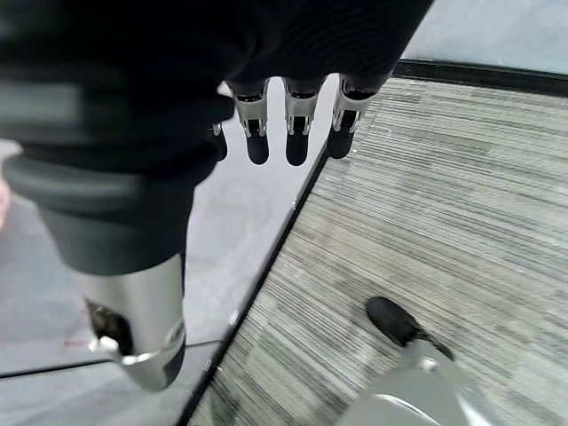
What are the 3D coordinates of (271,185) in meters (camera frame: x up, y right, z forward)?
(0.104, 0.001, 0.681)

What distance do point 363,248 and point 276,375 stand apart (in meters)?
0.400

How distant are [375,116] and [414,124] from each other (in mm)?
102

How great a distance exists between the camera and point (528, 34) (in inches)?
21.02

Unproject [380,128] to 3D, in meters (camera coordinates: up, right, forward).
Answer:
(0.266, 0.293, 0.751)

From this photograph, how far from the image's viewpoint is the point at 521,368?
1.674 ft

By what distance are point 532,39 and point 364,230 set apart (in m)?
0.500

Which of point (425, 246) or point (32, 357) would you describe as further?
point (425, 246)

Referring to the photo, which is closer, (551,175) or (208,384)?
(551,175)

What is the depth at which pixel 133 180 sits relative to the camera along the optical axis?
69mm

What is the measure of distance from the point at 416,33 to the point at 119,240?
0.831 m

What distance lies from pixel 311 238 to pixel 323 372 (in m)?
0.333

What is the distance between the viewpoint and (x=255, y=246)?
2.397 ft

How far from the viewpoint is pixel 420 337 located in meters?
0.556

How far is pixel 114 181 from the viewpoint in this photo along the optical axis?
67mm

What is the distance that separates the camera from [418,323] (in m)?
0.598

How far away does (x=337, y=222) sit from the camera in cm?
74.6

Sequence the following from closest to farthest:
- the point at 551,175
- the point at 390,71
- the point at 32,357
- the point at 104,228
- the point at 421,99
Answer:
the point at 104,228 < the point at 390,71 < the point at 32,357 < the point at 551,175 < the point at 421,99

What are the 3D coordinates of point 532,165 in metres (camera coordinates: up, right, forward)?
(0.127, 0.537, 0.571)

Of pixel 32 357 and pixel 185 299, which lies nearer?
pixel 32 357

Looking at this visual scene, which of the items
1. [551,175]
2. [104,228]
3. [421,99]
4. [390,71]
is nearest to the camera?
[104,228]

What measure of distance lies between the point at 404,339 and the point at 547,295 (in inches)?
10.54

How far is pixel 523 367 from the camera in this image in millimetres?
510
